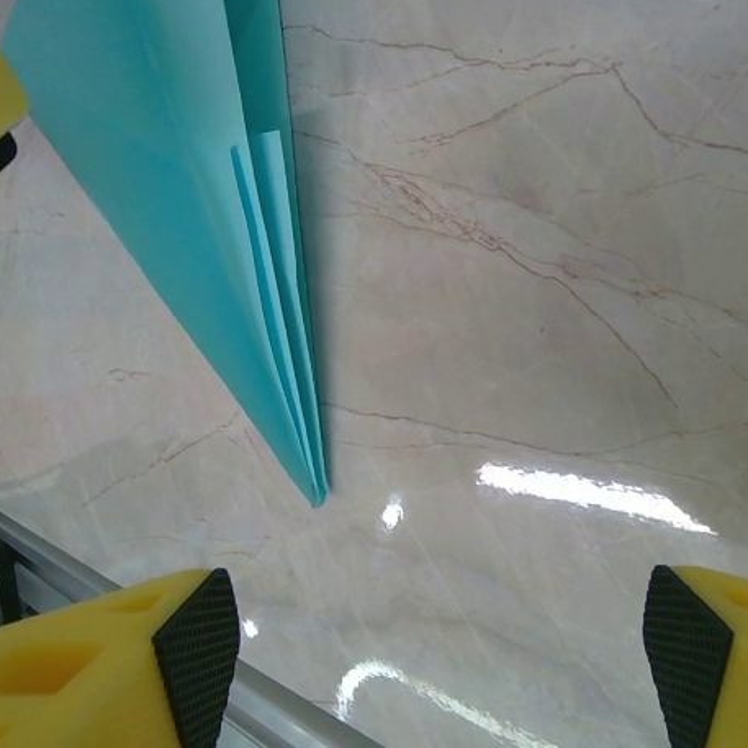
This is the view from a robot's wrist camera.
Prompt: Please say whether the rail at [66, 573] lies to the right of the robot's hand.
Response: nope

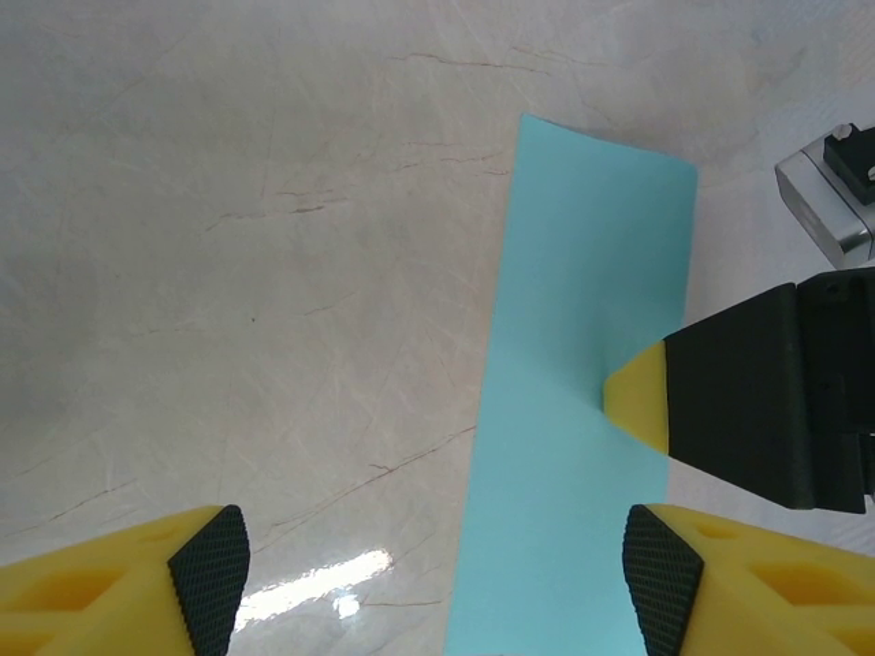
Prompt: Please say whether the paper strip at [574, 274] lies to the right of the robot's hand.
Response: yep

